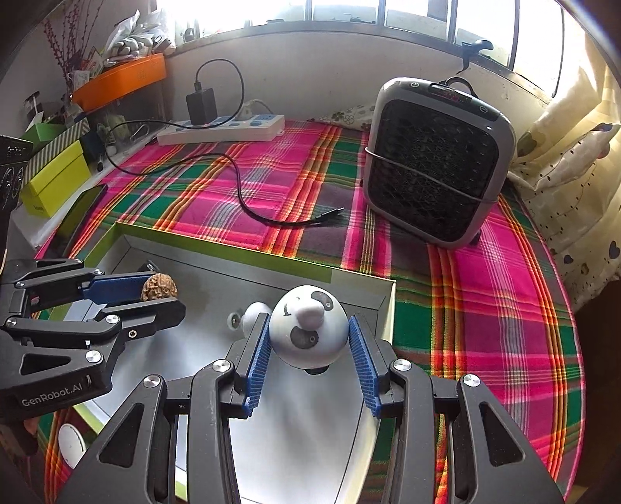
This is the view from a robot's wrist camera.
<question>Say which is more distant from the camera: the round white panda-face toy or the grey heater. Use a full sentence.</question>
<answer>Of the two, the round white panda-face toy and the grey heater, the farther is the grey heater.</answer>
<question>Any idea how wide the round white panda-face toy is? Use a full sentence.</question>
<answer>Measured across, the round white panda-face toy comes to 38 mm.</answer>
